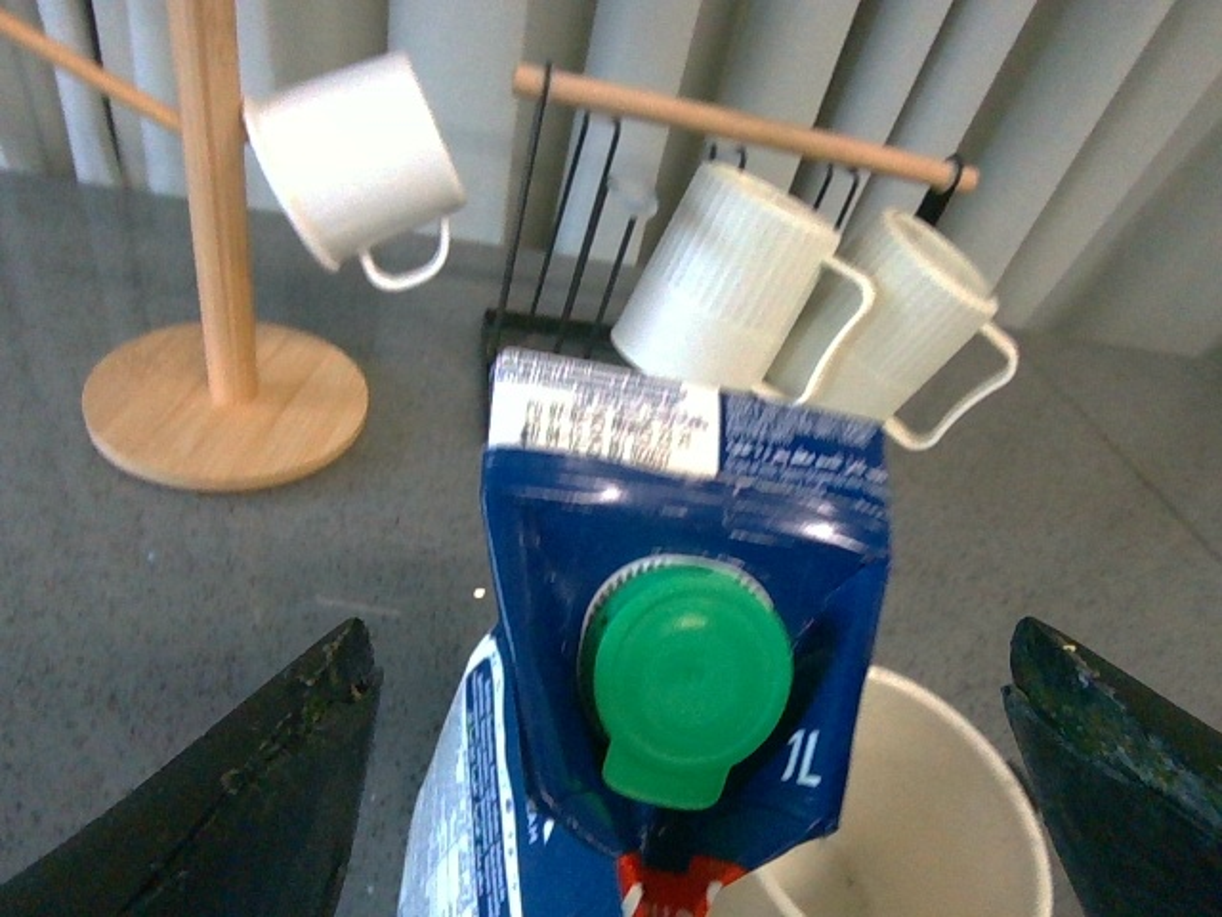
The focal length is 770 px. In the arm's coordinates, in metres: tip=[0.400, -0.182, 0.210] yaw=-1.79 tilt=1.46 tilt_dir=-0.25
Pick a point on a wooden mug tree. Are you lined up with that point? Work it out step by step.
Wooden mug tree: pixel (220, 365)
Going straight down, the gripper lands at: (677, 630)
Error right in the picture ~ -0.159 m
Error up in the picture ~ 0.244 m
Picture right, in the arm's axes = (cos(yaw), sin(yaw)) = (cos(-1.79), sin(-1.79)) = (-0.217, -0.976)
Picture up, in the arm's axes = (-sin(yaw), cos(yaw)) = (0.976, -0.217)
Move = error right * picture right + error up * picture up = -0.159 * (-0.217, -0.976) + 0.244 * (0.976, -0.217) = (0.273, 0.102) m
New position = tip + move = (0.400, -0.182) + (0.273, 0.102) = (0.673, -0.080) m
Length of the move = sqrt(0.273**2 + 0.102**2) = 0.291 m
Lined up (within 0.02 m)? 0.291 >= 0.02, so no
